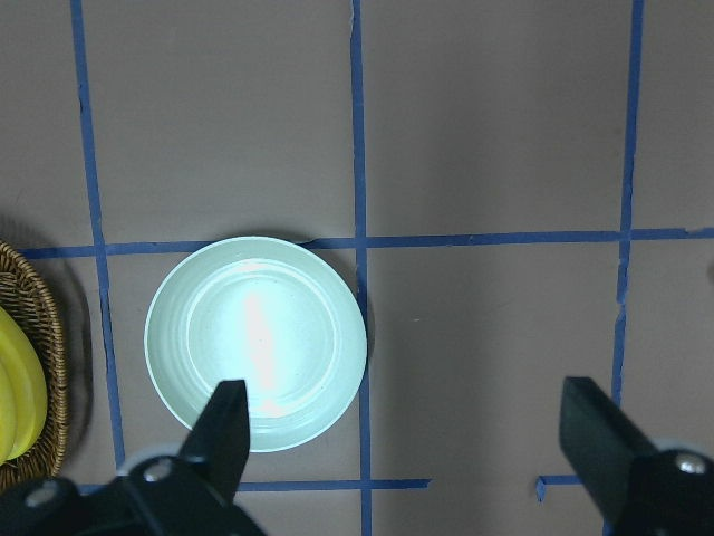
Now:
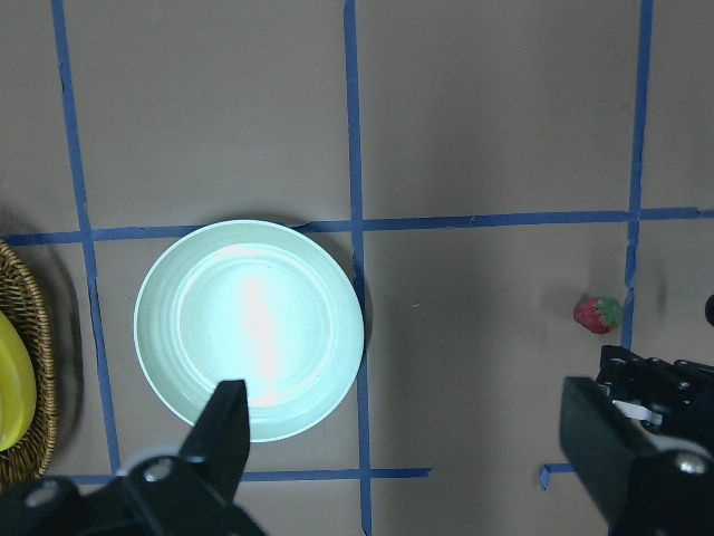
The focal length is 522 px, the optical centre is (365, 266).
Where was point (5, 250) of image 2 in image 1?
[22, 263]
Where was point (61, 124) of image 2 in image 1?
[79, 143]
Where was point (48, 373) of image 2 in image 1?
[60, 383]
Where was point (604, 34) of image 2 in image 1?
[596, 64]
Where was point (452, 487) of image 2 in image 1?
[450, 498]
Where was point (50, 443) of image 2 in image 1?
[60, 452]
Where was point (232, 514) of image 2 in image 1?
on the gripper
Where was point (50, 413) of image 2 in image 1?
[61, 422]
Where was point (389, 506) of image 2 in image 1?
[389, 516]
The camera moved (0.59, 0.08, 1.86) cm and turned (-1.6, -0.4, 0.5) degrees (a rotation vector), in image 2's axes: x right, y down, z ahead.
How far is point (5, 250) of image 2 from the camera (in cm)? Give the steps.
Same point in image 1: (22, 263)
Lens distortion: small
Without the rotation = (22, 263) rotated by (1.6, 0.4, -0.5) degrees = (27, 251)
Shift in x = 27 - 5 = 22 px
Pixels from centre = 27 - 365 = -338 px
Depth = (focal length * move right - pixels from centre * move ahead) / shift = (522 * 0.59 - (-338) * 1.86) / 22 = (307.98 - (-628.68)) / 22 = 936.66 / 22 = 42.6 cm
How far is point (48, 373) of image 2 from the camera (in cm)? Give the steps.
Same point in image 1: (60, 383)
Lens distortion: small
Without the rotation = (60, 383) rotated by (1.6, 0.4, -0.5) degrees = (68, 370)
Shift in x = 68 - 48 = 20 px
Pixels from centre = 68 - 365 = -297 px
Depth = (focal length * move right - pixels from centre * move ahead) / shift = (522 * 0.59 - (-297) * 1.86) / 20 = (307.98 - (-552.42)) / 20 = 860.4 / 20 = 43.0 cm
